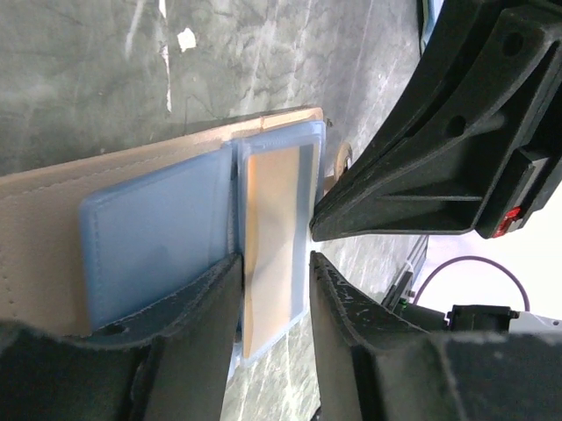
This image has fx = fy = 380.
Query: What's the distance from my viewpoint to the point at (80, 194)?
Result: About 8.7 cm
Query: Report the depth value at the point at (154, 124).
Result: About 10.7 cm
Query: Depth estimate for the point at (443, 78), please.
Result: About 15.4 cm
